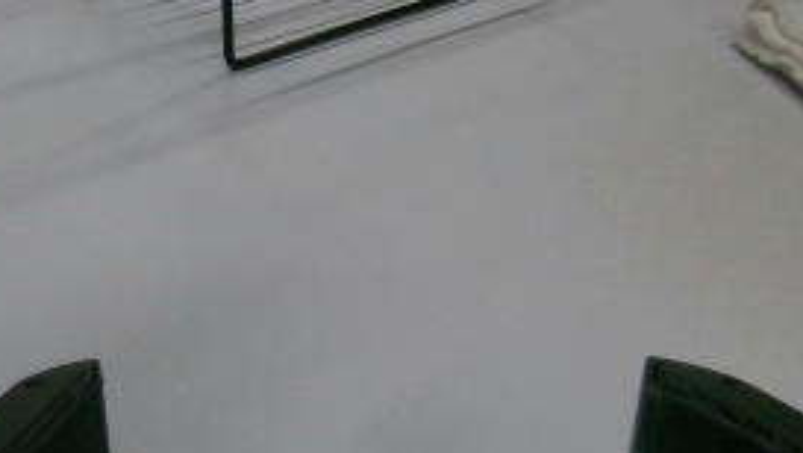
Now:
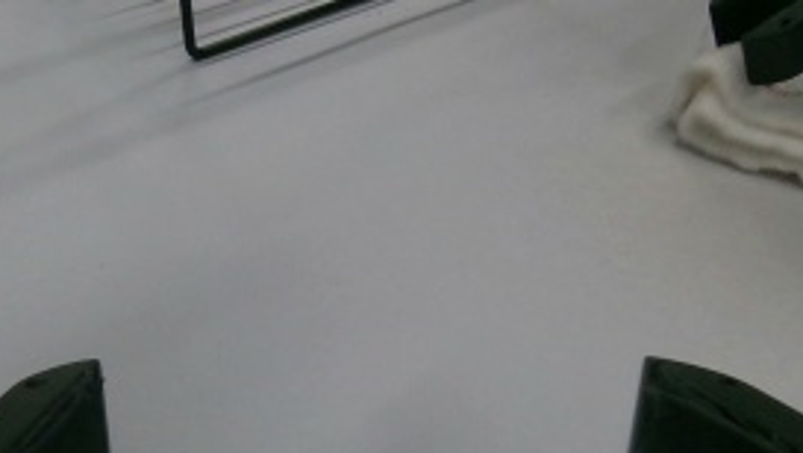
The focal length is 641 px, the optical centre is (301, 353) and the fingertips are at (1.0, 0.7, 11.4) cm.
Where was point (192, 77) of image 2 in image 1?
[230, 87]
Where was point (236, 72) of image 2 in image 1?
[275, 81]
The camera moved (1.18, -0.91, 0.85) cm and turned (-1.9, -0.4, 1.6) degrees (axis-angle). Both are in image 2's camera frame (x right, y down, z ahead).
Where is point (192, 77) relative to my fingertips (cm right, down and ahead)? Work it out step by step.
Match in image 1: (230, 87)
Lens distortion: small
Corrected for the turn = (230, 87) rotated by (1.9, 0.4, -1.6) degrees = (226, 64)
Disparity in x = 226 - 192 = 34 px
Pixels from centre = 226 - 301 = -75 px
Depth = (focal length * move right - pixels from centre * move ahead) / disparity = (641 * 1.18 - (-75) * 0.85) / 34 = (756.38 - (-63.75)) / 34 = 820.13 / 34 = 24.1 cm
Right of the camera = (x - centre x) * depth / focal length = (192 - 301) * 24.1 / 641 = -4.1 cm
Down from the camera = (y - centre y) * depth / focal length = (77 - 353) * 24.1 / 641 = -10.4 cm
From the fingertips = (right, down, depth) - fingertips = (-4.1, -10.4, 24.1) - (1.0, 0.7, 11.4) = (-5.1, -11.1, 12.7) cm
Between the fingers? no
